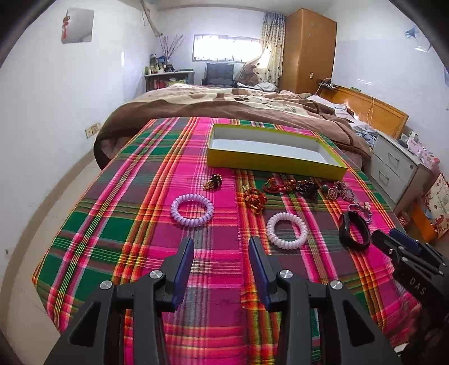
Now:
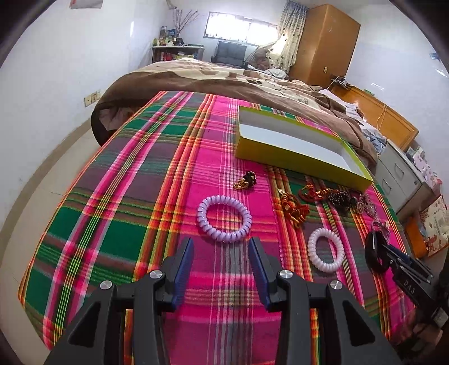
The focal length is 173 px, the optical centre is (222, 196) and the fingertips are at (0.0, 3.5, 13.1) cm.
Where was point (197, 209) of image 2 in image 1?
[171, 205]
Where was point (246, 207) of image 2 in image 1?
[210, 200]
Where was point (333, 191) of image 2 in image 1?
[300, 182]
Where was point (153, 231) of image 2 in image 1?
[138, 222]
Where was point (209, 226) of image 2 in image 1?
[178, 215]
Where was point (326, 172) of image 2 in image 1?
[296, 168]
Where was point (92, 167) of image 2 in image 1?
[96, 183]
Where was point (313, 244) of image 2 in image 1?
[271, 225]
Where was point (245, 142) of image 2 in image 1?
[214, 153]
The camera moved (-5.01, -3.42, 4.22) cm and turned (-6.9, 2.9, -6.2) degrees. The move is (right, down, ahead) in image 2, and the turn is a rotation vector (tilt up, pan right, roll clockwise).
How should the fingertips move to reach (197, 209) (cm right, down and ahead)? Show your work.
Same point in image 1: (171, 205)
Lens distortion: small
Corrected for the turn = (171, 205) rotated by (6.9, -2.9, 6.2) degrees = (162, 178)
Disparity in x = 162 − 197 = -35 px
Pixels from centre = 162 − 222 = -60 px
Depth = (focal length × move right − pixels from centre × move ahead) ÷ disparity = (173 × (-5.01) − (-60) × 4.22) ÷ (-35) = (-866.73 − (-253.2)) ÷ (-35) = -613.53 ÷ (-35) = 17.5 cm
Right of the camera = (x − centre x) × depth ÷ focal length = (197 − 222) × 17.5 ÷ 173 = -2.5 cm
Down from the camera = (y − centre y) × depth ÷ focal length = (209 − 196) × 17.5 ÷ 173 = 1.3 cm
Offset = (right, down, depth) − fingertips = (-2.5, 1.3, 17.5) − (0.0, 3.5, 13.1) = (-2.5, -2.2, 4.4) cm
If I closed now, would that point be between the fingertips? no
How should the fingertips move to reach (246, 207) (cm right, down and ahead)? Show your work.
Same point in image 1: (210, 200)
Lens distortion: small
Corrected for the turn = (210, 200) rotated by (6.9, -2.9, 6.2) degrees = (202, 177)
Disparity in x = 202 − 246 = -44 px
Pixels from centre = 202 − 222 = -20 px
Depth = (focal length × move right − pixels from centre × move ahead) ÷ disparity = (173 × (-5.01) − (-20) × 4.22) ÷ (-44) = (-866.73 − (-84.4)) ÷ (-44) = -782.33 ÷ (-44) = 17.8 cm
Right of the camera = (x − centre x) × depth ÷ focal length = (246 − 222) × 17.8 ÷ 173 = 2.5 cm
Down from the camera = (y − centre y) × depth ÷ focal length = (207 − 196) × 17.8 ÷ 173 = 1.1 cm
Offset = (right, down, depth) − fingertips = (2.5, 1.1, 17.8) − (0.0, 3.5, 13.1) = (2.5, -2.4, 4.7) cm
If I closed now, would that point be between the fingertips? no
